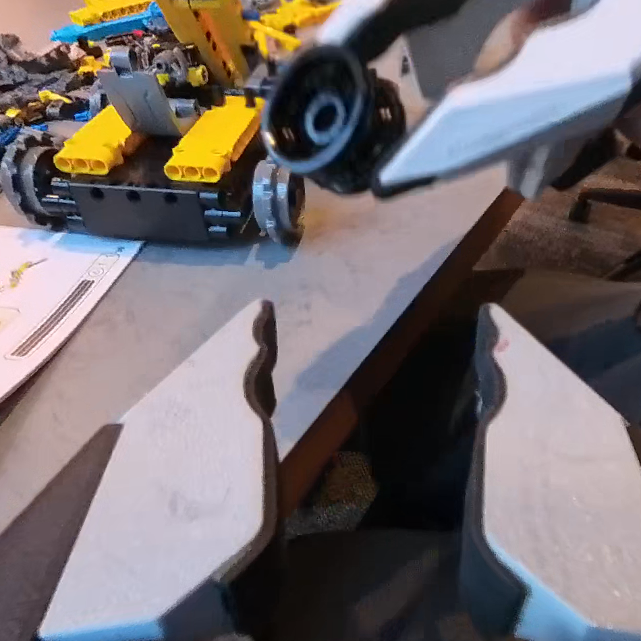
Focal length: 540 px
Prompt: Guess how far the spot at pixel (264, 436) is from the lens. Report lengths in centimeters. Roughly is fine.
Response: 9 centimeters

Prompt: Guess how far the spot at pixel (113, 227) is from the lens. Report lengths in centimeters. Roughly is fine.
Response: 25 centimeters

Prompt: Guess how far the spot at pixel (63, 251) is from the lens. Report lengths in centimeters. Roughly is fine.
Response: 26 centimeters

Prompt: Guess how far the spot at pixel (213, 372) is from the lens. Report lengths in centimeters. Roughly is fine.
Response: 11 centimeters

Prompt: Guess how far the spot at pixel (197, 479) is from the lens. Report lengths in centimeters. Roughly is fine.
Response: 8 centimeters

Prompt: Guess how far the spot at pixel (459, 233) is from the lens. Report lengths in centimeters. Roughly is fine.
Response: 25 centimeters

